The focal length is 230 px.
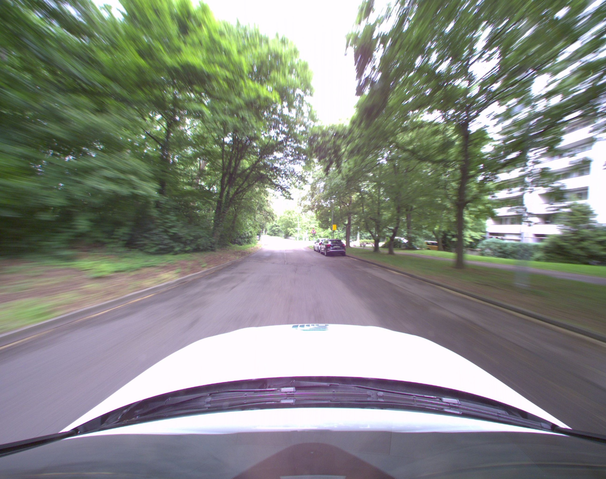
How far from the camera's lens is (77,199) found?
752 cm

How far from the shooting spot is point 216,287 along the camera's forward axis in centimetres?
737

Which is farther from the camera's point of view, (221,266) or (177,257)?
(221,266)

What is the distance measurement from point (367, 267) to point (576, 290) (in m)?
7.08

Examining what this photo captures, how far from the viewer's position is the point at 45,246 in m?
7.95

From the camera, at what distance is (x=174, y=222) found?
10889 mm

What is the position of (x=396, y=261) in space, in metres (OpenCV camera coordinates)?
(5.48, 1.42, 13.90)

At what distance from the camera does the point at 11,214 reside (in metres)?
5.90

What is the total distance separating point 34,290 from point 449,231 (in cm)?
3823

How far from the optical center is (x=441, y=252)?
22.5 m

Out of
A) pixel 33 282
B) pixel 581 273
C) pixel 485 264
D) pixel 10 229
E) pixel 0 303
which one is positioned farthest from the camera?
pixel 485 264

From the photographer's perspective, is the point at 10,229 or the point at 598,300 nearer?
the point at 598,300

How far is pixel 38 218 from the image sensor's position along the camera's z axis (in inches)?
290

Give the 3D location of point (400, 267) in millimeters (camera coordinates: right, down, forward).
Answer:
(4488, 1406, 10908)

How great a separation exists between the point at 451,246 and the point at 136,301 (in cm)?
4121

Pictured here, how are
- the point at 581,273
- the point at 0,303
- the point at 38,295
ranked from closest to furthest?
the point at 0,303
the point at 38,295
the point at 581,273

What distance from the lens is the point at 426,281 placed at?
7.83m

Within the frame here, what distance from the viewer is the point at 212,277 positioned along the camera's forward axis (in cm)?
921

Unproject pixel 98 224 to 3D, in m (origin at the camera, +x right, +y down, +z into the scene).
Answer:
(-7.32, -0.46, 7.96)

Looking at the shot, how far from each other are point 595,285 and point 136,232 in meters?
16.8

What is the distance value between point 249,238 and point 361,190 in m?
18.8

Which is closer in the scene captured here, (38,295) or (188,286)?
(38,295)

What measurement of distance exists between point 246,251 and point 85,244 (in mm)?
16011
